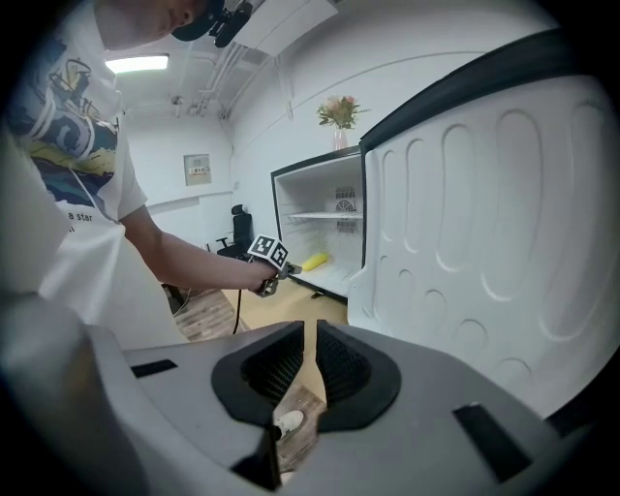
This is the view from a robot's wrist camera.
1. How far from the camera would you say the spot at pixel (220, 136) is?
2.11 m
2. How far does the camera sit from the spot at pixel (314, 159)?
0.37 m
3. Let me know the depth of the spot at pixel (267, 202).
1.95 m
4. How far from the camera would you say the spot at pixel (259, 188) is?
2.01 m
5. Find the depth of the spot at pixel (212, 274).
0.27 m
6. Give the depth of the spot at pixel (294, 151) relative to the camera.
1.36 m
